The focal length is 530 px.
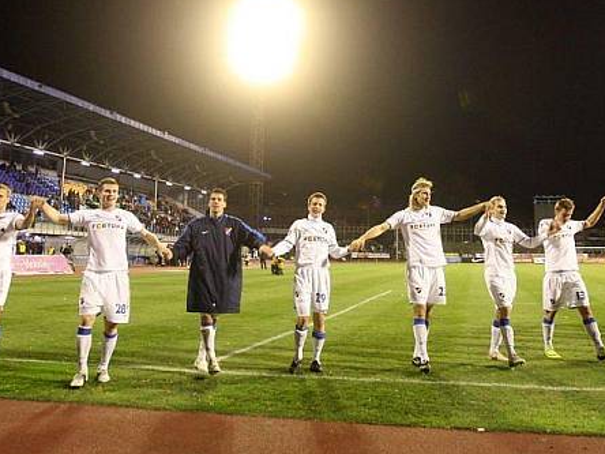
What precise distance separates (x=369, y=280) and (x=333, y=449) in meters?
24.3

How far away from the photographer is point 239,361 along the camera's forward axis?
7.52m

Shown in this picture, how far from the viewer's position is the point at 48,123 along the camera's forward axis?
4383 centimetres

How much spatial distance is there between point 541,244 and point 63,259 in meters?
30.0

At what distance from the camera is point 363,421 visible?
4.73m

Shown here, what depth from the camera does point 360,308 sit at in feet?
48.3

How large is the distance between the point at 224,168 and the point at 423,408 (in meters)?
62.1

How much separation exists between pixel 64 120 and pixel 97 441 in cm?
4410

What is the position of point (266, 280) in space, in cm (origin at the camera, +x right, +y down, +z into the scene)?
(-174, 266, 2656)

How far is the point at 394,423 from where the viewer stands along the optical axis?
4674mm

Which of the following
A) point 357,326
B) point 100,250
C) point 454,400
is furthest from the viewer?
point 357,326

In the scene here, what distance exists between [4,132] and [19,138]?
50.0 inches

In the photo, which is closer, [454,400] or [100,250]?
[454,400]

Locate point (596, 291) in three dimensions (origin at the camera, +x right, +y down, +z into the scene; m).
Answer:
(11.51, 2.51, 19.97)

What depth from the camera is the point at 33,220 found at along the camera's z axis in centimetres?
665

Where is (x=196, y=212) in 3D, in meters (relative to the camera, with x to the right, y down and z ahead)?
(-13.62, -1.92, 70.28)

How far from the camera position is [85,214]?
6.58 m

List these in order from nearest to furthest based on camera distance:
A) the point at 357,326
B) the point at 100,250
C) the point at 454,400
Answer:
the point at 454,400, the point at 100,250, the point at 357,326

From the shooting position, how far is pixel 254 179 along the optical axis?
2874 inches

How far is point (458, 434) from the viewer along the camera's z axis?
4.39m

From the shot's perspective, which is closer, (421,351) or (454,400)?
(454,400)

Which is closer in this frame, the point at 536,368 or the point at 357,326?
the point at 536,368

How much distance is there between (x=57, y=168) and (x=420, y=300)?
172ft
